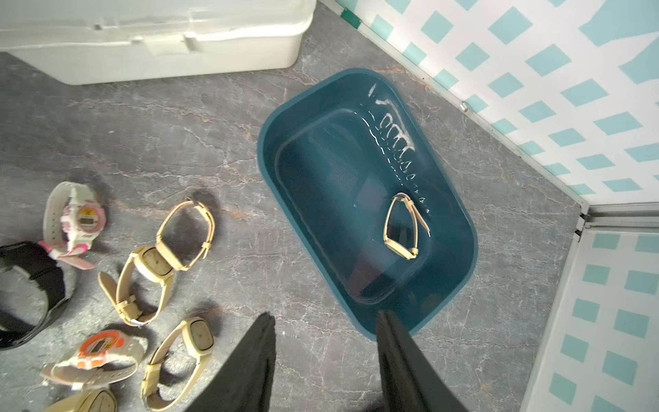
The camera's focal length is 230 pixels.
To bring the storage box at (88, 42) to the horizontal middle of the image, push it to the right.
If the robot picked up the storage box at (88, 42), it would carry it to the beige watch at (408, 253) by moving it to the right in the frame.
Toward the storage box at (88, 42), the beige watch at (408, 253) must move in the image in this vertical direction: up.
